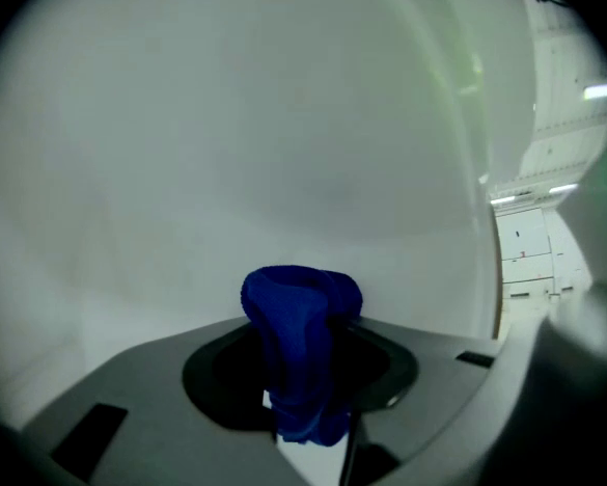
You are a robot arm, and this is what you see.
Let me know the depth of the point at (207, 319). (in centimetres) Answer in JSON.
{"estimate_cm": 11.4}

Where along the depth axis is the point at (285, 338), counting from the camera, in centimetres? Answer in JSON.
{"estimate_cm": 7.3}

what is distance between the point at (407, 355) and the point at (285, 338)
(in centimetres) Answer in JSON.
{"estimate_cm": 5.5}

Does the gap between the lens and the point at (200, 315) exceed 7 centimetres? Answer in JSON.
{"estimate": true}

